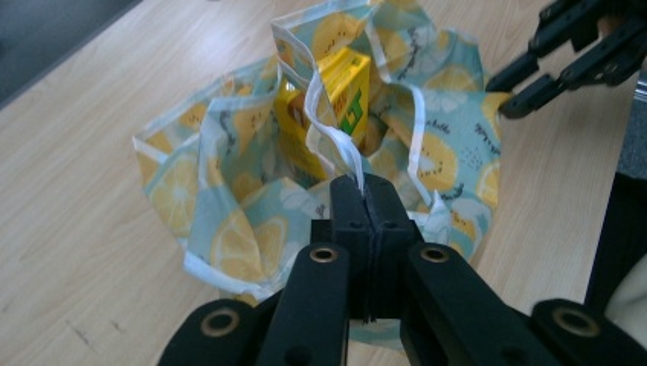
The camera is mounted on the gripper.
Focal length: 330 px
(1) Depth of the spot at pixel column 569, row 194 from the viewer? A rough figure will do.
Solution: 29 cm
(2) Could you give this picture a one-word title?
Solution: Unpacking
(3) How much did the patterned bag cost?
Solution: Can't tell from the photo.
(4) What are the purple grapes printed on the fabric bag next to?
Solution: No grapes; the print shows lemon slices.
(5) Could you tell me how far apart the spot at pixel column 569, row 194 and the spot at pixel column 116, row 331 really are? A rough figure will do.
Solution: 40 cm
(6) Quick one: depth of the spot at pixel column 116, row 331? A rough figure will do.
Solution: 26 cm
